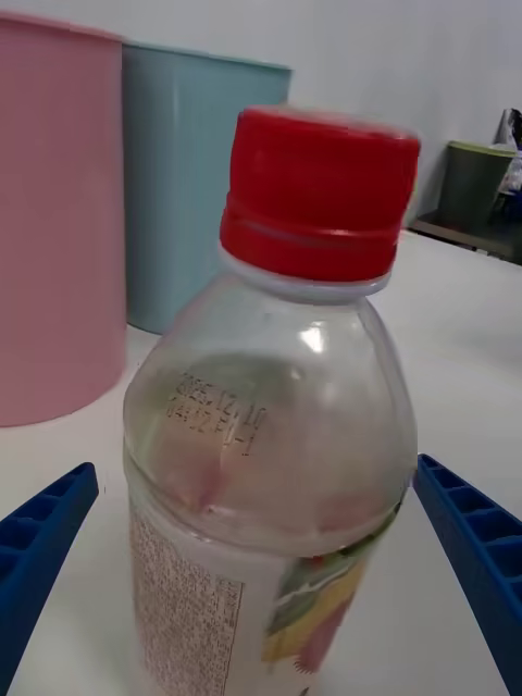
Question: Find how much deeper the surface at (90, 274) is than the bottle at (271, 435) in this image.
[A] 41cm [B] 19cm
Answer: [B]

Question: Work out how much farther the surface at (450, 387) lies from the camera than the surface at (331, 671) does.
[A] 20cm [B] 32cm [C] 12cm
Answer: [A]

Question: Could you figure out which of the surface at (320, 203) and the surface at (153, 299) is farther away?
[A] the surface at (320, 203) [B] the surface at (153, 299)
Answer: [B]

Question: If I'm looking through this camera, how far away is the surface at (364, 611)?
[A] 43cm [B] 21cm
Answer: [B]

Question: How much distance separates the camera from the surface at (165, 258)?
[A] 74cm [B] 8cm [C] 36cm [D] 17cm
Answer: [C]

